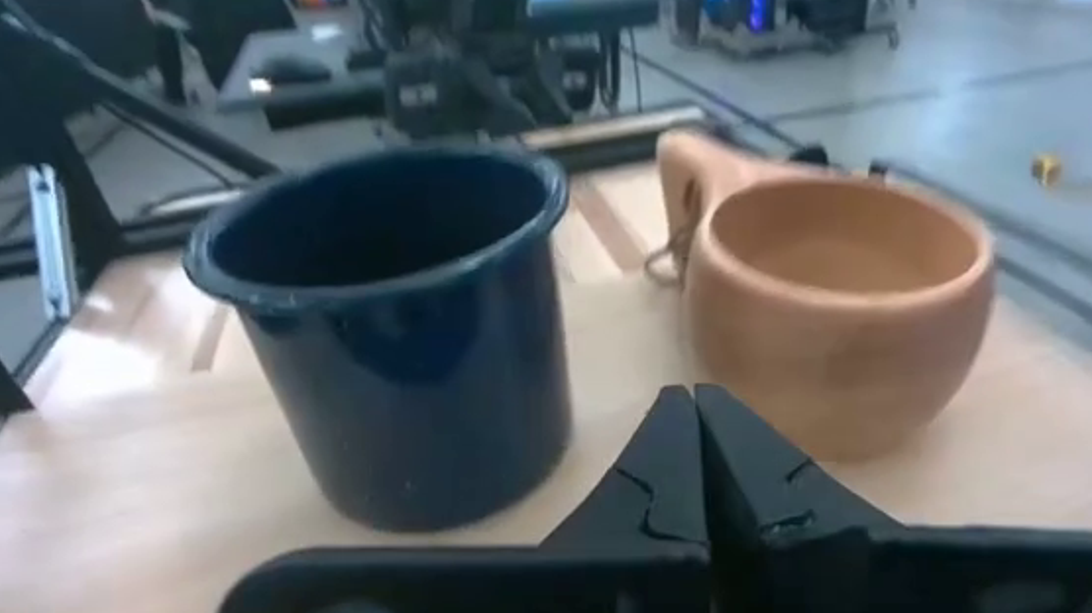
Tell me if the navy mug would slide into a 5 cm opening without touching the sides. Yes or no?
no
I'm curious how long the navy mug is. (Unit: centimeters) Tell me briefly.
The object referred to as the navy mug is roughly 11.9 cm long.
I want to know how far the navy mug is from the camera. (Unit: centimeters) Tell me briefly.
The estimated depth of the navy mug from the camera is 22.2 cm.
